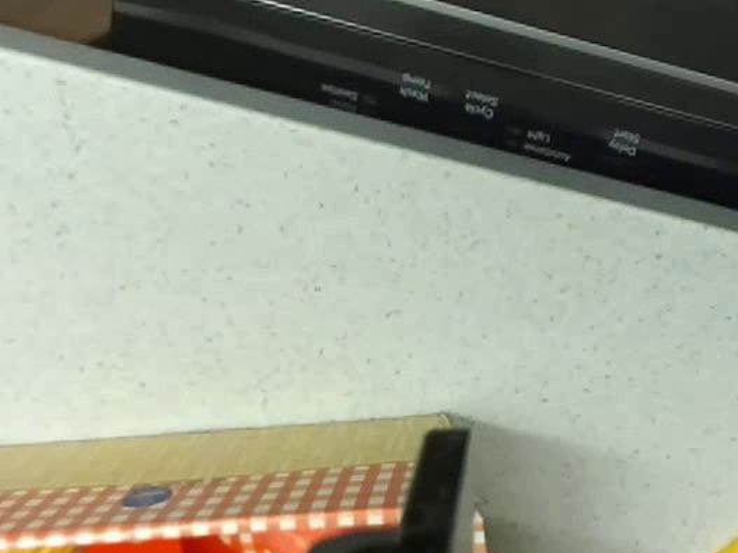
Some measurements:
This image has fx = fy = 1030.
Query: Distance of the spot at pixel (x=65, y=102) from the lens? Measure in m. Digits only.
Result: 0.430
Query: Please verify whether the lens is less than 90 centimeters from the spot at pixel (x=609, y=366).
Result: Yes
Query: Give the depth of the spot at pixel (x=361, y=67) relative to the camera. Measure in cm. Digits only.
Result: 47.1
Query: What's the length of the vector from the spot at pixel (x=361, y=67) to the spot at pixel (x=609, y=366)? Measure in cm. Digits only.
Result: 17.3
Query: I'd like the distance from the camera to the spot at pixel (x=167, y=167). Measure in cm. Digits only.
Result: 43.5
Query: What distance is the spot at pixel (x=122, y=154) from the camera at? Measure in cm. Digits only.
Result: 43.6
